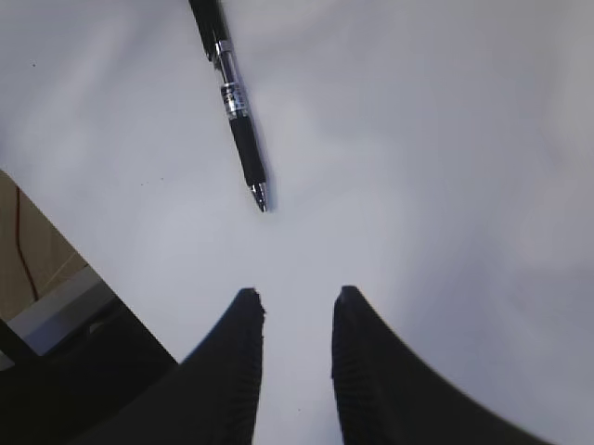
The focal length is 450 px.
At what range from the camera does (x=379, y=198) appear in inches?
9.94

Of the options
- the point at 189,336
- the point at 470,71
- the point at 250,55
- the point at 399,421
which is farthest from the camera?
the point at 189,336

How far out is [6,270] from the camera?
4.210 ft

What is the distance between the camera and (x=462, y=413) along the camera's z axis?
66mm

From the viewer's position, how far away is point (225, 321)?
97 mm

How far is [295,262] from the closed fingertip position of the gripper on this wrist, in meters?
0.14

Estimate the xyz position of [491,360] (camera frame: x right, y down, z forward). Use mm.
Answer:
(104, 84, 247)

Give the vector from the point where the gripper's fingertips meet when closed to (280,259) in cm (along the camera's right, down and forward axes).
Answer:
(-0.9, 0.7, 14.6)

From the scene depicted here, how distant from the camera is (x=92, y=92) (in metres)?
0.28

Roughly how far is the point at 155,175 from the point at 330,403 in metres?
0.17

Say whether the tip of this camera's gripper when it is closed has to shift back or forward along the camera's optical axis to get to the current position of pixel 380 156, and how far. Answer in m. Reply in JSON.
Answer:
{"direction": "forward", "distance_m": 0.129}

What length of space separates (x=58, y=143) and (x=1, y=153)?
44mm

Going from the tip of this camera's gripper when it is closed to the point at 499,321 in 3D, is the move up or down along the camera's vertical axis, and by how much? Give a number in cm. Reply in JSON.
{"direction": "down", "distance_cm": 3.7}

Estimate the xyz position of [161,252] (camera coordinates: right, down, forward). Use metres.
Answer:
(-0.085, 0.030, 0.283)

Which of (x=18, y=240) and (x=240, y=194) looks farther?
(x=18, y=240)

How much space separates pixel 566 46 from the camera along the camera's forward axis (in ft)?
0.75

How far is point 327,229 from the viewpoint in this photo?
0.852 feet

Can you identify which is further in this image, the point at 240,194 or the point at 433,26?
the point at 240,194

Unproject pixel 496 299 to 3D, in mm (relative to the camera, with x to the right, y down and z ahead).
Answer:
(105, 51, 244)

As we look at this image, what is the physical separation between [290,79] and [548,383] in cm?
21.4

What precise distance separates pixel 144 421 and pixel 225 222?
0.21m

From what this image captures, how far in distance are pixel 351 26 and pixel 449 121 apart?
0.07 metres

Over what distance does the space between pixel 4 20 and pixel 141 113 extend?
0.11 m

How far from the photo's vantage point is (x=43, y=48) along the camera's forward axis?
287 millimetres

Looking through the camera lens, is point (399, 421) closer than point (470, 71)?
Yes

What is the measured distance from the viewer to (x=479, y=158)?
24.0 cm

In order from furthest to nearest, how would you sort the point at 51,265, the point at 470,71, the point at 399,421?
the point at 51,265
the point at 470,71
the point at 399,421
